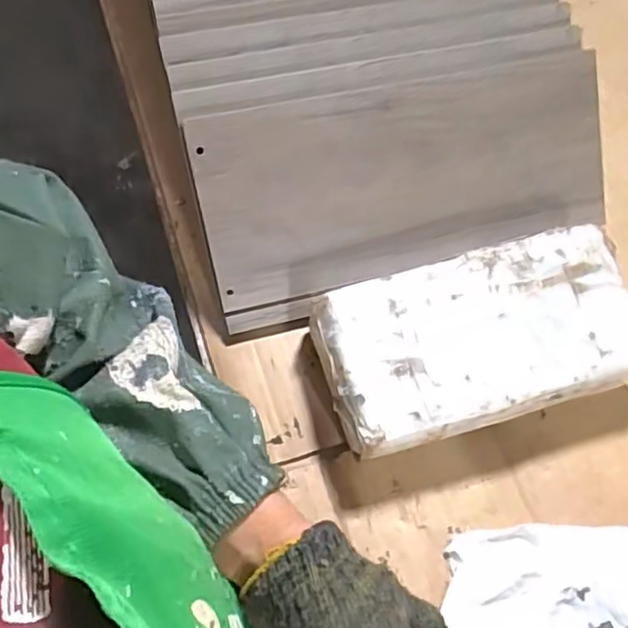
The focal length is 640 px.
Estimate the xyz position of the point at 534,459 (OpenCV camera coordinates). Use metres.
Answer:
(0.150, 0.099, 0.436)

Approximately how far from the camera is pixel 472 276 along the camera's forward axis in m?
0.413

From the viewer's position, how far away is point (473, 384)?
15.41 inches

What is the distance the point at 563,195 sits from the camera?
0.474 metres

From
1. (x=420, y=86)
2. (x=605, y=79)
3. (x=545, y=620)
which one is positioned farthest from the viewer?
(x=605, y=79)

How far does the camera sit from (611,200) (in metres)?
0.512

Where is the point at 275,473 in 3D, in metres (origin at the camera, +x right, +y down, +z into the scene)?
(-0.020, 0.080, 0.325)

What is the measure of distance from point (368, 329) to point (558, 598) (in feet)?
0.649

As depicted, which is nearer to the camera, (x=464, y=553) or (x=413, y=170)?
(x=464, y=553)

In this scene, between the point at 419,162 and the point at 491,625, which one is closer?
the point at 491,625

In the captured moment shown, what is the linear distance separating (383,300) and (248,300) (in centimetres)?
9.8

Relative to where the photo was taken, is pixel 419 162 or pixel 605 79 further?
pixel 605 79

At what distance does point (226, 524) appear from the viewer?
309 mm

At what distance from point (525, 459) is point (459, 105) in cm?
24.7

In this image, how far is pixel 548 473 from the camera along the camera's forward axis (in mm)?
432

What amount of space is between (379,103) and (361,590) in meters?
0.301

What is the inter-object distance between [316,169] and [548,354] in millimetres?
190

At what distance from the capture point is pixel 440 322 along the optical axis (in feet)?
1.314

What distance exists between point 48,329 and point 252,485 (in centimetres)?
12.1

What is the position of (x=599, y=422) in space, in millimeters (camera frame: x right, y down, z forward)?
(200, 76, 449)

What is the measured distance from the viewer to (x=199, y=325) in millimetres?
465

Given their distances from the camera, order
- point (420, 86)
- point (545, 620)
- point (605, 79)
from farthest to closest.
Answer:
point (605, 79) → point (420, 86) → point (545, 620)

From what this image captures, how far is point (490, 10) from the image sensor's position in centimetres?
45.9
